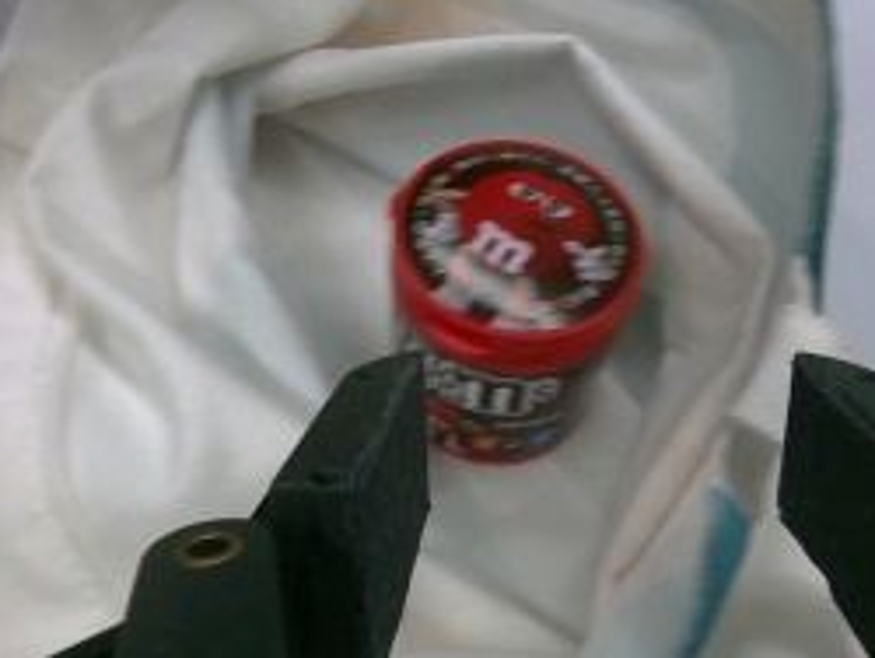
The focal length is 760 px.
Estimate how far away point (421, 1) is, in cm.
26.3
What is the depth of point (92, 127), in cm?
21.0
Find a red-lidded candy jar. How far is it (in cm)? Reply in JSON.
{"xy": [519, 299], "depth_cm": 17.7}
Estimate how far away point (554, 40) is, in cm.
23.2
